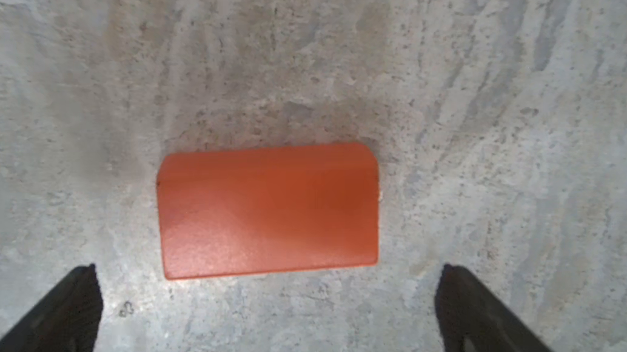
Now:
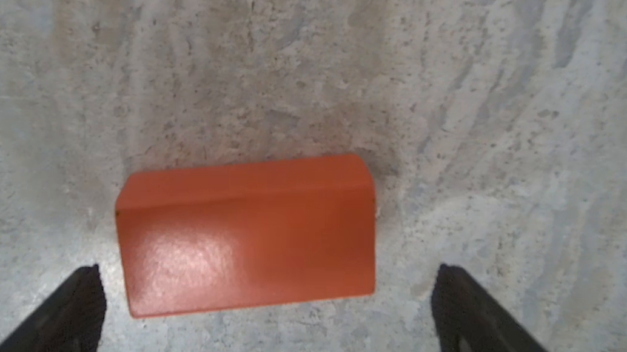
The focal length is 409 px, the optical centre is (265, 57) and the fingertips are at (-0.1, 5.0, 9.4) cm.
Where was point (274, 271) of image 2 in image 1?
[289, 243]
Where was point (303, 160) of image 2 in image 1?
[316, 146]
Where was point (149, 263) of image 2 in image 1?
[181, 231]
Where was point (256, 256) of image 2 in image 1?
[273, 229]
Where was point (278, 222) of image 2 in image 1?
[293, 200]
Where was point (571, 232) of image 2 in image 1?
[552, 219]
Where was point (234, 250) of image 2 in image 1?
[255, 224]
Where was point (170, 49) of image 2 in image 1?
[204, 46]
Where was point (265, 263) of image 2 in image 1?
[281, 236]
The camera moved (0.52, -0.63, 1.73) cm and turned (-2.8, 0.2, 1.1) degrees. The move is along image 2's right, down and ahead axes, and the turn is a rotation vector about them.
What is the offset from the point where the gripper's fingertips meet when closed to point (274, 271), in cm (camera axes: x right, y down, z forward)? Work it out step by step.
Match in image 1: (289, 243)
Lens distortion: small
Corrected for the turn = (289, 243) rotated by (2.8, -0.2, -1.1) degrees = (290, 219)
Parallax in y = 219 − 271 = -52 px
Pixels from centre = 219 − 57 = 162 px
Depth = (focal length × move down − pixels from centre × move ahead) ÷ parallax = (409 × (-0.63) − 162 × 1.73) ÷ (-52) = (-257.67 − 280.26) ÷ (-52) = -537.93 ÷ (-52) = 10.3 cm
Right of the camera ≈ 0.3 cm
Down from the camera ≈ 5.0 cm
From the fingertips = (right, down, depth) − fingertips = (0.3, 5.0, 10.3) − (-0.1, 5.0, 9.4) = (0.4, 0.0, 0.9) cm
Between the fingers? maybe
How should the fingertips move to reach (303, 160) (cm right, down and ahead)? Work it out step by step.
Match in image 1: (316, 146)
Lens distortion: small
Corrected for the turn = (316, 146) rotated by (2.8, -0.2, -1.1) degrees = (316, 124)
Parallax in y = 124 − 160 = -36 px
Pixels from centre = 124 − 57 = 67 px
Depth = (focal length × move down − pixels from centre × move ahead) ÷ parallax = (409 × (-0.63) − 67 × 1.73) ÷ (-36) = (-257.67 − 115.91) ÷ (-36) = -373.58 ÷ (-36) = 10.4 cm
Right of the camera ≈ 1.0 cm
Down from the camera ≈ 2.4 cm
From the fingertips = (right, down, depth) − fingertips = (1.0, 2.4, 10.4) − (-0.1, 5.0, 9.4) = (1.1, -2.6, 1.0) cm
Between the fingers? no
